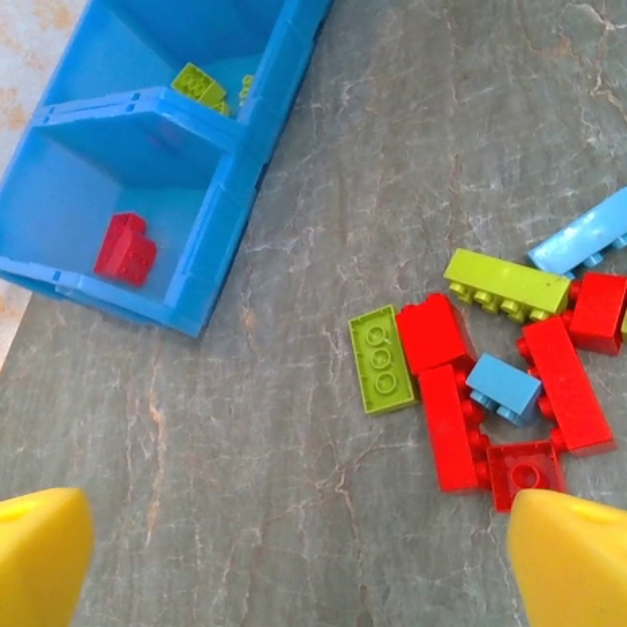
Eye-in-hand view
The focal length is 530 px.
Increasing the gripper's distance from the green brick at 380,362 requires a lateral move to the left.
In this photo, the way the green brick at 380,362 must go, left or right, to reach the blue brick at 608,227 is right.
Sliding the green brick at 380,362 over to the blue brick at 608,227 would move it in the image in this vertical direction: up.
